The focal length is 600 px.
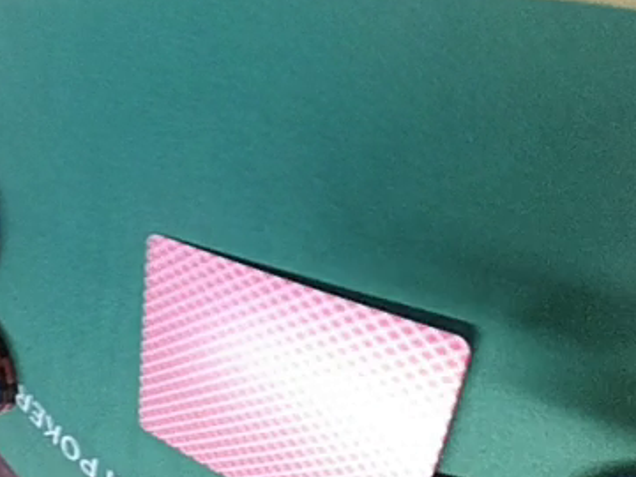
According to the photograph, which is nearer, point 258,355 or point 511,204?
point 511,204

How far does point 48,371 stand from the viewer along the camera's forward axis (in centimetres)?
19.3

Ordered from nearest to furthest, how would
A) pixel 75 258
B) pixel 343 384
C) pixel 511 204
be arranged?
pixel 511 204
pixel 343 384
pixel 75 258

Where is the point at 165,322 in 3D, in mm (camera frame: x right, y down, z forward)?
(-41, 23, 159)

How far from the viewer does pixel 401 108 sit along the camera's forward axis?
4.66 inches

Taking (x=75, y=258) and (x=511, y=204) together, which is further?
(x=75, y=258)

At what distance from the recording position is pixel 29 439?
0.211m

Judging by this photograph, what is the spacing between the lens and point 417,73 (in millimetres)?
115

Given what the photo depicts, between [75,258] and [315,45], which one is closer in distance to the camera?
[315,45]

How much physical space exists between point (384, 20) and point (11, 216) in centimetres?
14.2

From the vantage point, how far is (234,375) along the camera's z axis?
151 millimetres

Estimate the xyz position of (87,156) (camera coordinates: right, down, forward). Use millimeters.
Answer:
(-66, -23, 163)

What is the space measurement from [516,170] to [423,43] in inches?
1.21

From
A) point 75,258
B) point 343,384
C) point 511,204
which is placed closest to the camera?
point 511,204

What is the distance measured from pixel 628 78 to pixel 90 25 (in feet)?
0.447

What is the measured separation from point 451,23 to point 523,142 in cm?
2.7

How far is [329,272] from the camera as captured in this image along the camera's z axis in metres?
0.134

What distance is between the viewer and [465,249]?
0.118 m

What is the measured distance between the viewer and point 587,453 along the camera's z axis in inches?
4.46

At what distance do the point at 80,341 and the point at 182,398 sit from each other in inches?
1.73

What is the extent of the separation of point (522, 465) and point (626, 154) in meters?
0.068

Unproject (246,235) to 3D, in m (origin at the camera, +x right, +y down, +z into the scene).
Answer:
(-0.017, -0.001, 0.142)

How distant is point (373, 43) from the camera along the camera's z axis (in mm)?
118
